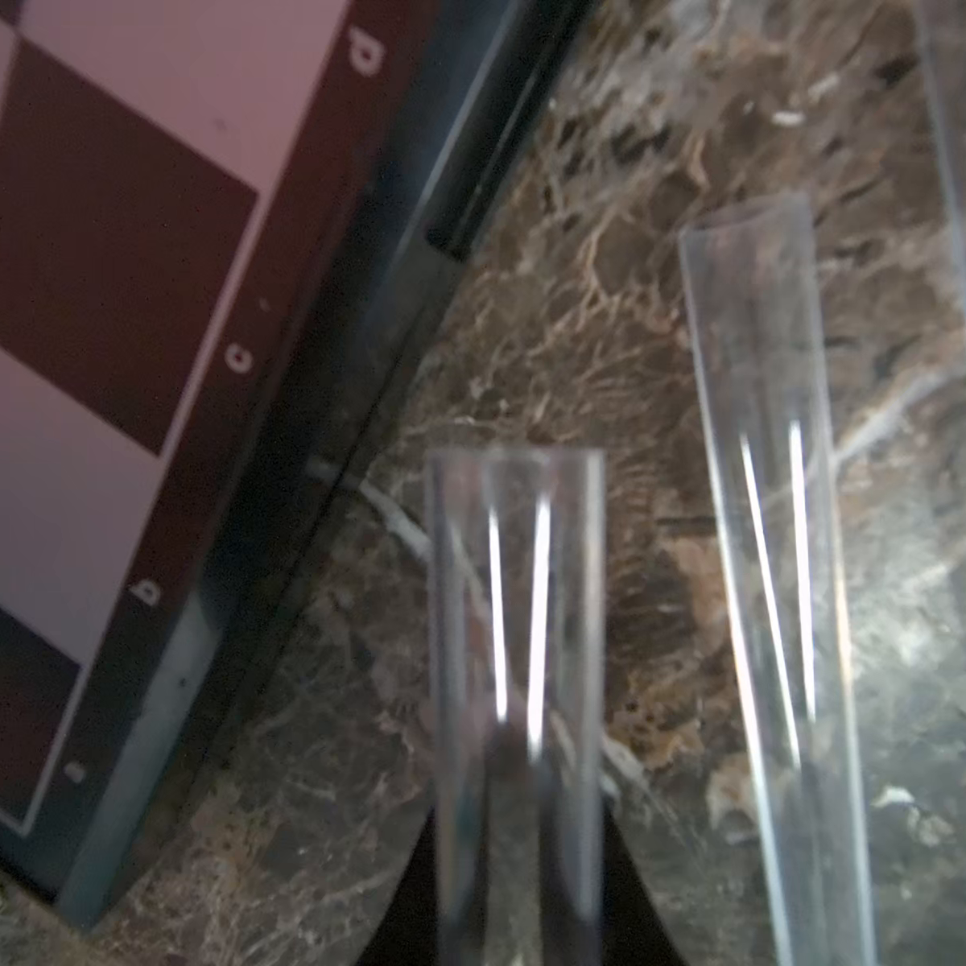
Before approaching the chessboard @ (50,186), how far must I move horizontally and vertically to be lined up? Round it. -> Before approaching the chessboard, the arm must first move 5 centimeters left and 9 centimeters up.
